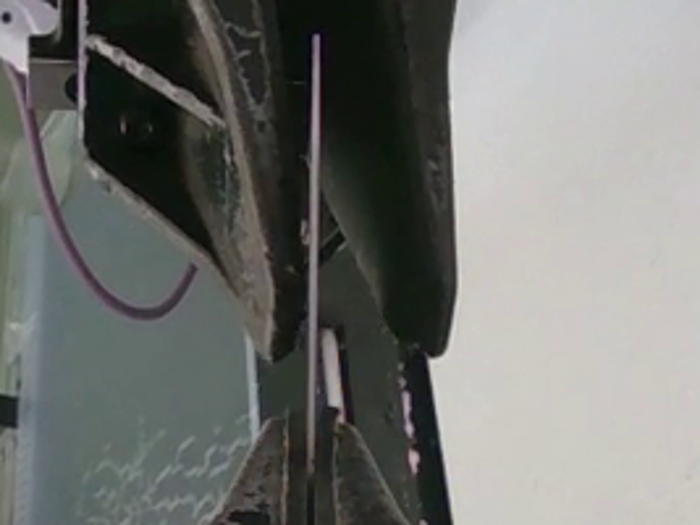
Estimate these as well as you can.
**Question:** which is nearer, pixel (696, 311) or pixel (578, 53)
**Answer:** pixel (696, 311)

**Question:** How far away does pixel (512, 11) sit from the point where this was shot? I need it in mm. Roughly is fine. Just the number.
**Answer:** 515

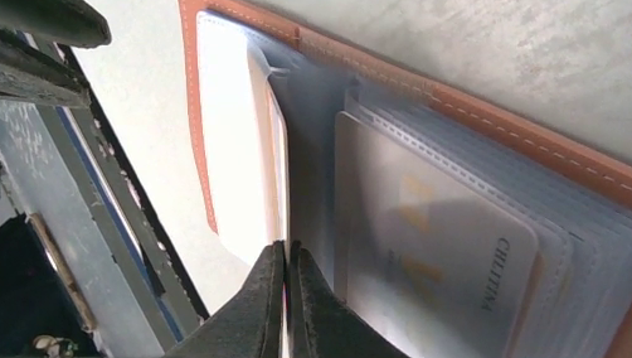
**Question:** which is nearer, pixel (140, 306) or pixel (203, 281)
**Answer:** pixel (203, 281)

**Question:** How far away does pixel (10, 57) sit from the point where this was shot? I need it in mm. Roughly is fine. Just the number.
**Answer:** 121

